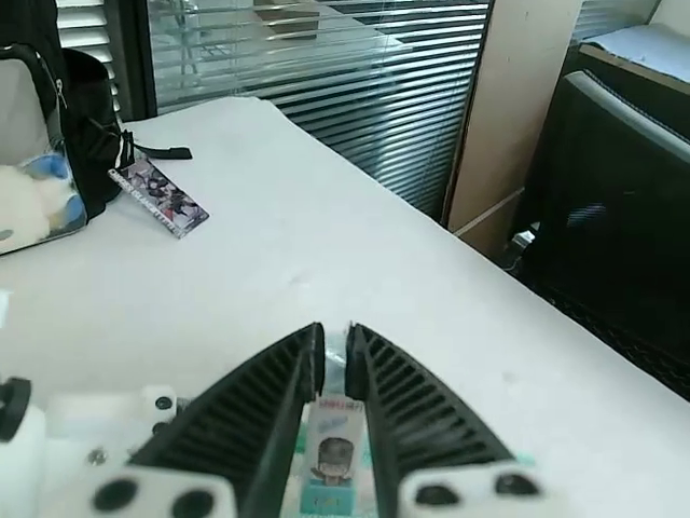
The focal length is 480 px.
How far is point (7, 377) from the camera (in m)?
0.362
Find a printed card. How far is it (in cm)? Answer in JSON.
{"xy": [162, 196], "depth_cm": 51.3}
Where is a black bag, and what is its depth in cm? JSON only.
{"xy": [81, 119], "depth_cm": 45.3}
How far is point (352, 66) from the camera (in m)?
0.949
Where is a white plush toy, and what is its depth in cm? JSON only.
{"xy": [27, 210], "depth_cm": 42.9}
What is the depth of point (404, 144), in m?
1.211
